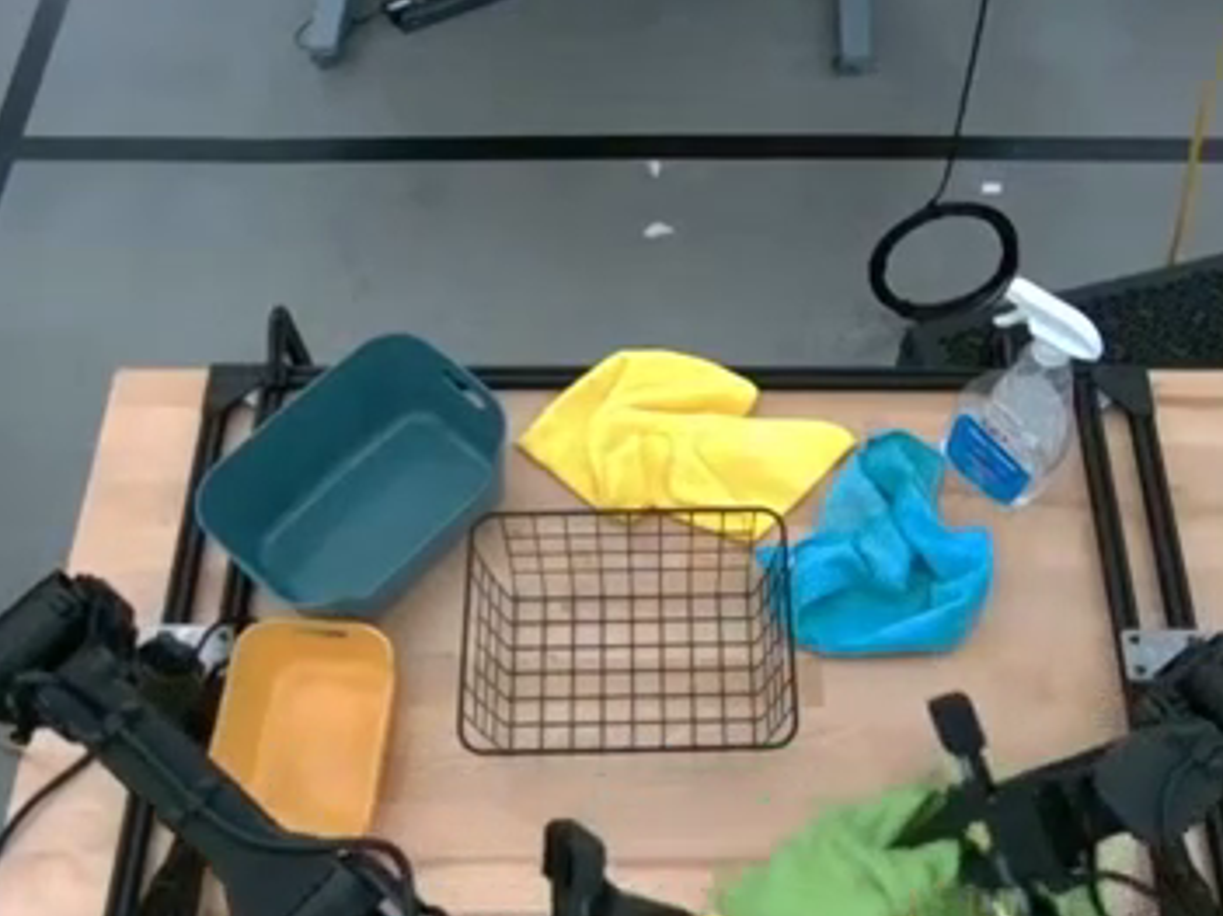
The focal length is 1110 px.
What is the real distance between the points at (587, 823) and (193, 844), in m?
0.221
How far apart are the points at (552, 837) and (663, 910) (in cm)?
8.9
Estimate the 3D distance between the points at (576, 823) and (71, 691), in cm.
29.2
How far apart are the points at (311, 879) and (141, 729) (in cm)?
12.5
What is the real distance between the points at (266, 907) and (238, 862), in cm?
2.9
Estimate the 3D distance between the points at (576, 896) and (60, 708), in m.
0.303
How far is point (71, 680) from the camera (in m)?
0.605
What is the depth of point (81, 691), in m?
0.605
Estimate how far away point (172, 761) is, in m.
0.605
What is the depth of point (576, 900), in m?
0.644
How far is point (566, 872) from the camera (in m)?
0.645
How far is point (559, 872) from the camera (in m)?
0.653
